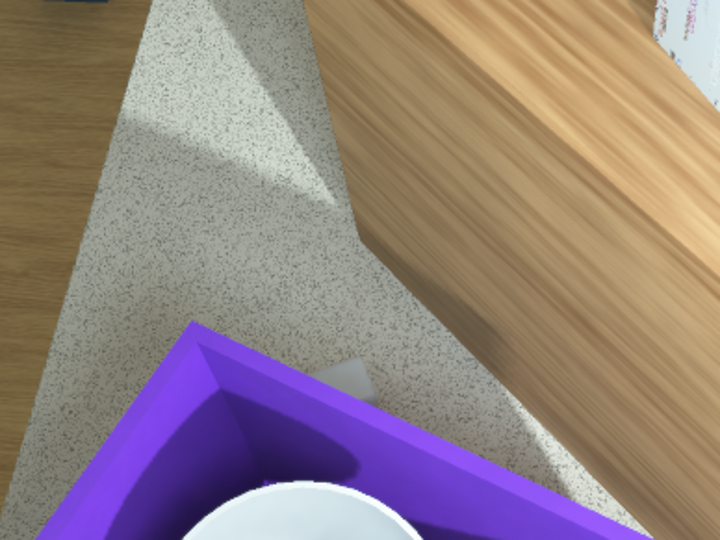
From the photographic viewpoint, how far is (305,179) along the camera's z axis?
99.2cm

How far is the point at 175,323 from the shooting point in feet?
3.09

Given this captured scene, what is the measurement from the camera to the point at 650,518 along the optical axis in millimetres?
797

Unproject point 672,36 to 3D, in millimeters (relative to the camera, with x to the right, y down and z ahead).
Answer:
(139, -104, 578)

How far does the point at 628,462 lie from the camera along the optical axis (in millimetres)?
768

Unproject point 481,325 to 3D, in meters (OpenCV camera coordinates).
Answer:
(0.078, 0.036, 0.841)

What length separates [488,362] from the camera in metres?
0.88

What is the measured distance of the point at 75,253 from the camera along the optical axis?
1968 millimetres

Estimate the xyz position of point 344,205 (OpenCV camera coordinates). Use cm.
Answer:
(-1.1, -4.8, 97.6)

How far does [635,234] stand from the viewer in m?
0.57

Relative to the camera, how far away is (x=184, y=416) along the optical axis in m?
0.70

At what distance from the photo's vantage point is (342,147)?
85.3cm
